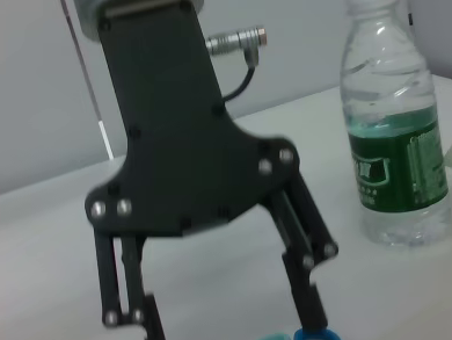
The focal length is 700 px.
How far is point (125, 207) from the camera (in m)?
0.280
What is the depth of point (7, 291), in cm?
54.7
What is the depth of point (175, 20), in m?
0.288
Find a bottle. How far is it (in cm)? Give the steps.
Pixel: (388, 100)
Edges: (344, 117), (435, 104)
Apparent span = sqrt((435 - 344)^2 + (117 - 104)^2) = 92 px
Real span: about 5.7 cm
Distance = focal length * real span / apparent span = 700 * 5.7 / 92 = 43.4 cm
